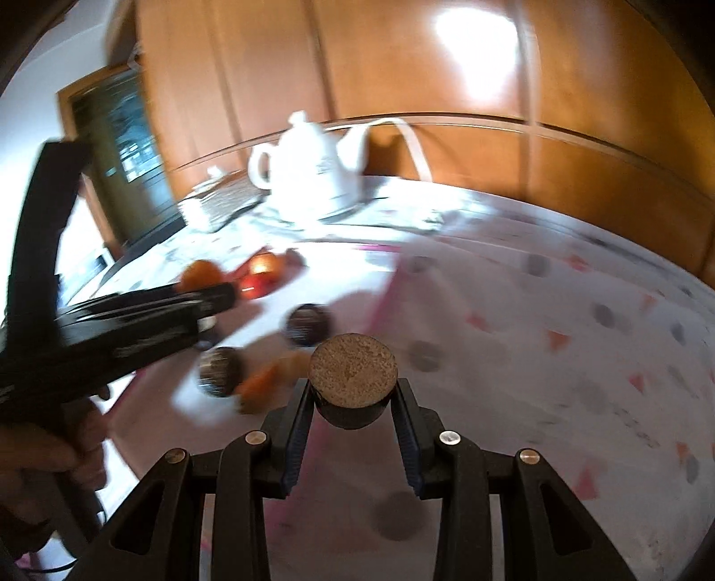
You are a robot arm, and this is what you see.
1. At what distance from the camera does the spot at [324, 252] appear?
31.2 cm
2. Is it more than 21 cm from the camera to the spot at [464, 240]?
Yep
3. I want to know how far the spot at [363, 409] is from the camera.
9.8 cm
4. I want to know how far the spot at [149, 299] is from the spot at [464, 240].
32.6 cm
5. Depth estimate for the spot at [333, 467], please.
15.2 cm
6. How far away does the spot at [324, 475] sit from the point where this was shot?
14.9 cm
7. does the spot at [548, 322] sit closer to the lens than the spot at [149, 299] does
Nope
8. Checking: how far is the spot at [333, 467] from the spot at [324, 475]?
0.8 cm
